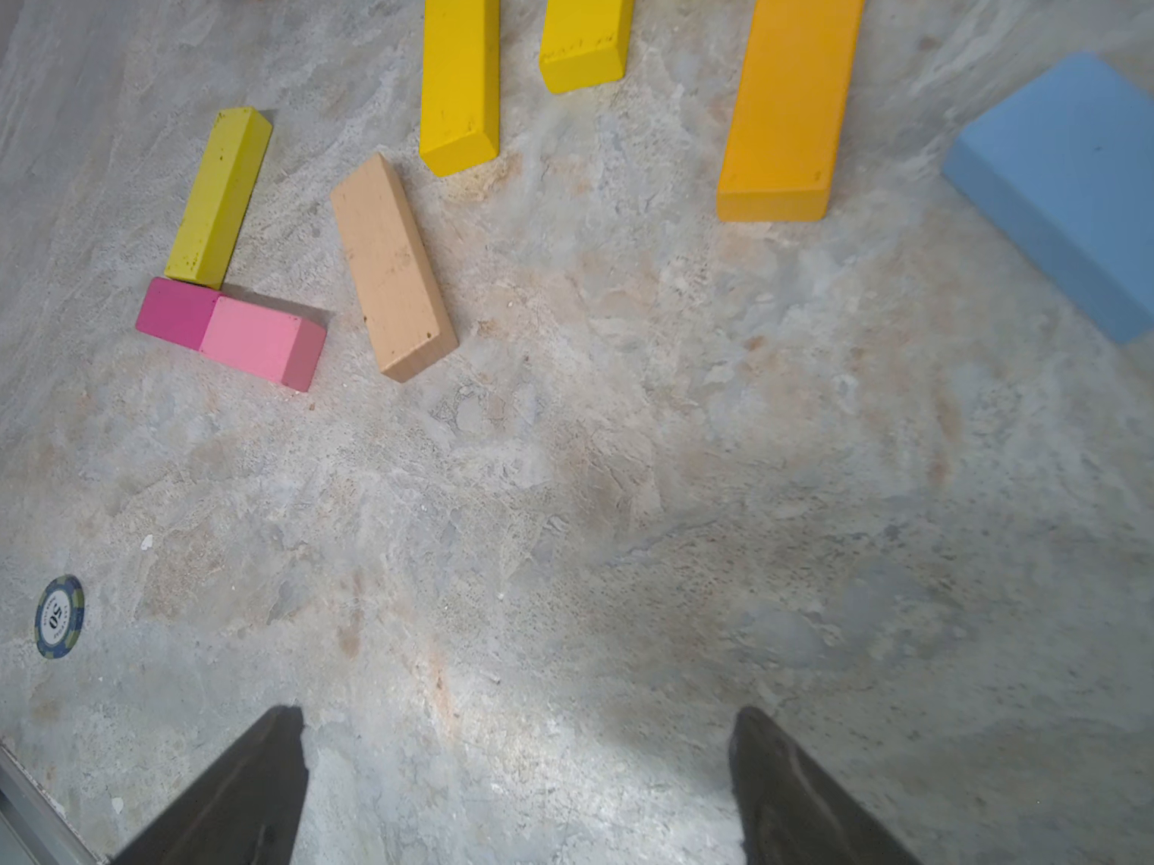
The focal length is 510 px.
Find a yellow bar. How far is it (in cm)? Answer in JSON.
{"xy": [237, 146], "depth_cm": 26.4}
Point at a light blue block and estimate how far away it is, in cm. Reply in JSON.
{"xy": [1111, 174], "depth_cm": 11.5}
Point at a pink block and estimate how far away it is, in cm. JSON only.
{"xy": [267, 342], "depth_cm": 22.6}
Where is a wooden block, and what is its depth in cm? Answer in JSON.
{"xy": [408, 326], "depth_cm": 19.5}
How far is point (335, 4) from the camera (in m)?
0.27
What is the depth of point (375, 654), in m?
0.19
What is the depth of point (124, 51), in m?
0.37
